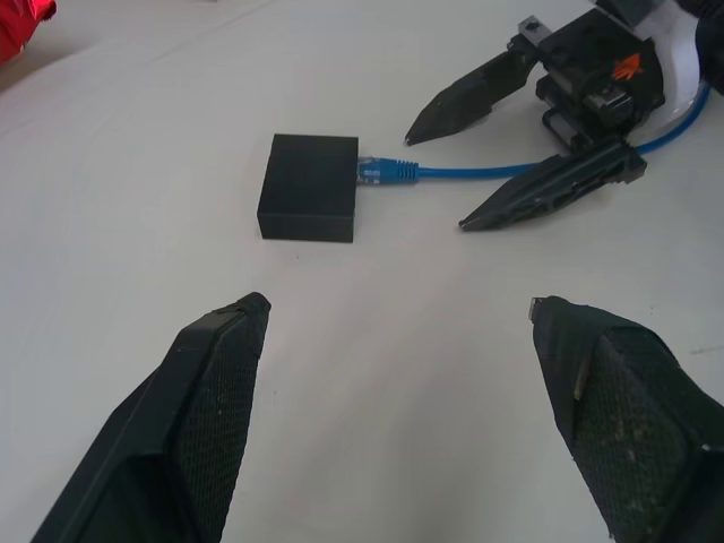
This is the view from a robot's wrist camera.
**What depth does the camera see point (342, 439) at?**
0.158 m

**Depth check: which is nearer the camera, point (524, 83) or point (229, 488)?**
point (229, 488)

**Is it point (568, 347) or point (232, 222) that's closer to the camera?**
point (568, 347)

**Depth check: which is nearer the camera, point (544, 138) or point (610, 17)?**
point (610, 17)

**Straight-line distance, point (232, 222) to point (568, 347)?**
0.180 m

